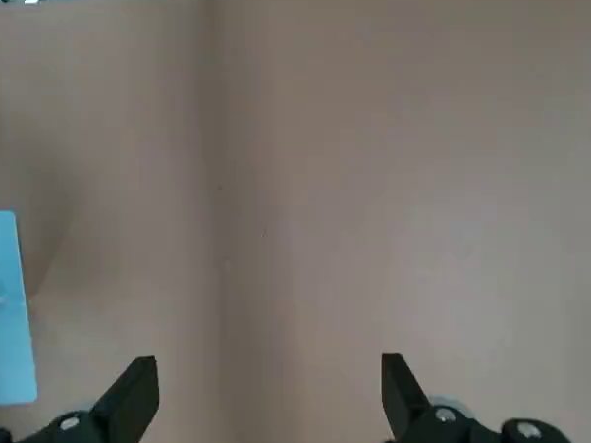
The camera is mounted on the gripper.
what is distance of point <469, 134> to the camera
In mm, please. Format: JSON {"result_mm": 601}
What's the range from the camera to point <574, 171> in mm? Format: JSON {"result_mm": 605}
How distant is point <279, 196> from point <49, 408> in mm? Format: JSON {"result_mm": 506}
